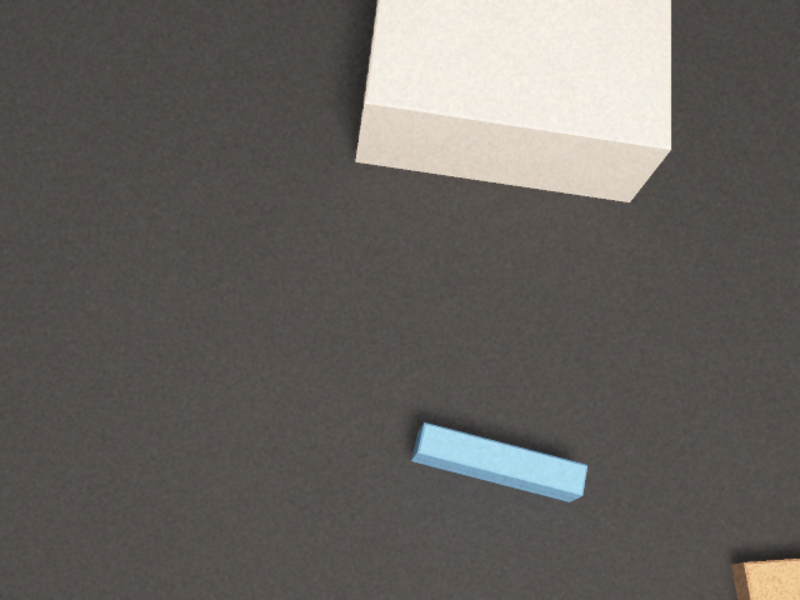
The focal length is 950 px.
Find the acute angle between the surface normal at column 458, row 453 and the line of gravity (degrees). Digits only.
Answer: 1
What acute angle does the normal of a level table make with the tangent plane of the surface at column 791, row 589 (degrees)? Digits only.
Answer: 90
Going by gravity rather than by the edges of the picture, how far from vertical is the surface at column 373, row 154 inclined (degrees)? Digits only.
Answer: 0
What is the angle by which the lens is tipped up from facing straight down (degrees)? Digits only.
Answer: 21
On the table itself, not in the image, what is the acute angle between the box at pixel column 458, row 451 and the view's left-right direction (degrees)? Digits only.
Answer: 13
